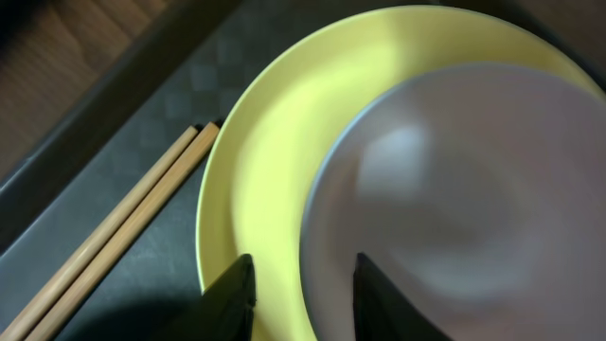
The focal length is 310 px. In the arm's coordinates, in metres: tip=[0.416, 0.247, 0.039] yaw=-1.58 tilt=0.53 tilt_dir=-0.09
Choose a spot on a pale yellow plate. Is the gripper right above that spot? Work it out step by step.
Pale yellow plate: pixel (394, 43)
Going straight down, the gripper lands at: (296, 257)
Gap right in the image ≈ 0.044 m
Gap up in the image ≈ 0.096 m
Image right, in the arm's axes = (cos(yaw), sin(yaw)) = (cos(-1.58), sin(-1.58)) = (-0.009, -1.000)
Image up, in the arm's axes = (-sin(yaw), cos(yaw)) = (1.000, -0.009)
Move = gap right · image right + gap up · image up = 0.044 · (-0.009, -1.000) + 0.096 · (1.000, -0.009) = (0.096, -0.045) m
Target = tip + move = (0.416, 0.247) + (0.096, -0.045) = (0.512, 0.202) m
Distance to move = √(0.096² + (-0.045)²) = 0.106 m
Lined up (within 0.02 m)? 0.106 ≥ 0.02, so no
